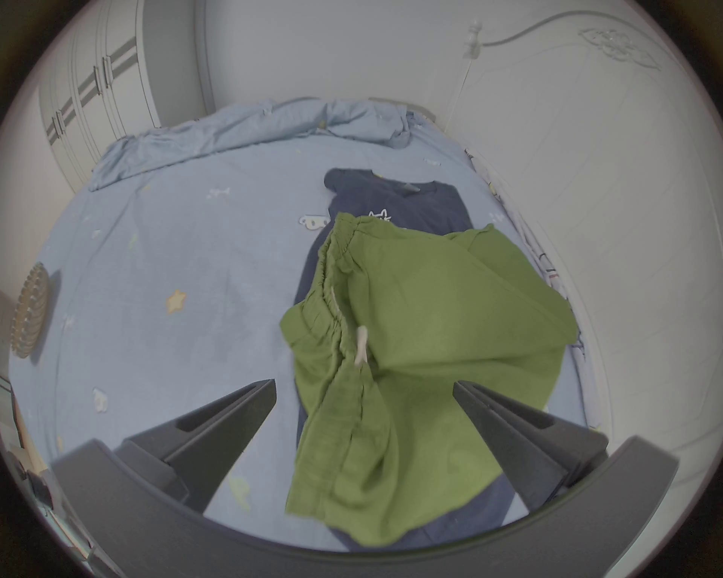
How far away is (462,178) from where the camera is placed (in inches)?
18.26

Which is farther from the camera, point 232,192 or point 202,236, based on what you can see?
point 232,192

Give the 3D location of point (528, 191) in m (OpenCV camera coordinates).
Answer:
(0.426, -0.249, 0.367)

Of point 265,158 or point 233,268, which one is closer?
point 233,268

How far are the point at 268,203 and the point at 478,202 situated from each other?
0.468 meters

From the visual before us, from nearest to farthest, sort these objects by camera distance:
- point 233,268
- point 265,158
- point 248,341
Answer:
point 248,341
point 233,268
point 265,158

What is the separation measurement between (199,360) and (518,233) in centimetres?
63.4

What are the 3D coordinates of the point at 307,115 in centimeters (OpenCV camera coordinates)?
(-15.8, -51.4, 44.7)

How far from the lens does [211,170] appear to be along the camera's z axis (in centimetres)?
35.2

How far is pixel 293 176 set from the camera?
14.06 inches

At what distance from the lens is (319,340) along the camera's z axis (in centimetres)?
14.4

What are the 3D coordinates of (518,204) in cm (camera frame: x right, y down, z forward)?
(42.3, -22.6, 40.9)

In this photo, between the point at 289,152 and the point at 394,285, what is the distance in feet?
1.490

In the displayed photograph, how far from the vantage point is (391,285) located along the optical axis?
8.05 inches

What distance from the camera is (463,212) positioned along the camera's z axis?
1.133 feet

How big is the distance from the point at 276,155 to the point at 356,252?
0.394m

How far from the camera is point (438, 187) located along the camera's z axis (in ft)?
1.254

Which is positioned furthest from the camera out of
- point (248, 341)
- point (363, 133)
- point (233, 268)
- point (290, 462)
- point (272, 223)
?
point (363, 133)

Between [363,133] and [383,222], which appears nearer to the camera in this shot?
[383,222]

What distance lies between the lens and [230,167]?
362mm

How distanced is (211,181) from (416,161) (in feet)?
1.708

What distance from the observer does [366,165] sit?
41.5cm

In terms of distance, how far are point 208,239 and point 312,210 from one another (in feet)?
0.579
